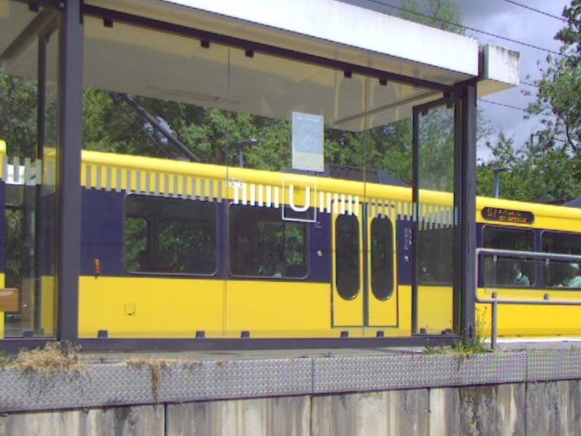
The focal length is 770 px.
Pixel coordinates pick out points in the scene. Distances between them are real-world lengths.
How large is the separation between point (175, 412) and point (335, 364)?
54.1 inches

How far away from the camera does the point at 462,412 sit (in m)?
6.60

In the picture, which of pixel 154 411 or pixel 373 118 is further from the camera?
pixel 373 118

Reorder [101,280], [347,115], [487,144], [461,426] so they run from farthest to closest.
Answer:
[487,144] → [101,280] → [347,115] → [461,426]

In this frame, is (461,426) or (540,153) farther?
(540,153)

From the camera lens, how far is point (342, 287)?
15.2m

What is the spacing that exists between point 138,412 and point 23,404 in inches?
30.4

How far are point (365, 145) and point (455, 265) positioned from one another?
68.4 feet

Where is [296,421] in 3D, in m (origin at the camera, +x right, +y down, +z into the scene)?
(0.04, 1.45, 5.66)

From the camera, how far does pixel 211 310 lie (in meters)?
11.5

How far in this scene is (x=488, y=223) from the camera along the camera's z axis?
18.4m

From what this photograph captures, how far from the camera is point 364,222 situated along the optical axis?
43.8 feet

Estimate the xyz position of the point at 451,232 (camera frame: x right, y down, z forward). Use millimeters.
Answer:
(1414, 127, 6931)

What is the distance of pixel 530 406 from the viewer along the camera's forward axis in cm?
708

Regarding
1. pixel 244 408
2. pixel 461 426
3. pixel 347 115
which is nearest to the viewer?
pixel 244 408

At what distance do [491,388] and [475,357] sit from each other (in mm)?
333

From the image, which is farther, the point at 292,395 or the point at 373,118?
the point at 373,118

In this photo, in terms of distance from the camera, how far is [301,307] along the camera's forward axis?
1241 centimetres

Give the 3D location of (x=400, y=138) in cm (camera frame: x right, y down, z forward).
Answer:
(381, -263, 2765)

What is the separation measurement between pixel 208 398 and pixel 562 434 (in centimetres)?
386

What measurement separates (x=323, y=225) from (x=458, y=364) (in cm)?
643

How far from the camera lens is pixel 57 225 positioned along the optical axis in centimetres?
480

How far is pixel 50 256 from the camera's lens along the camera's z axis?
4.76m
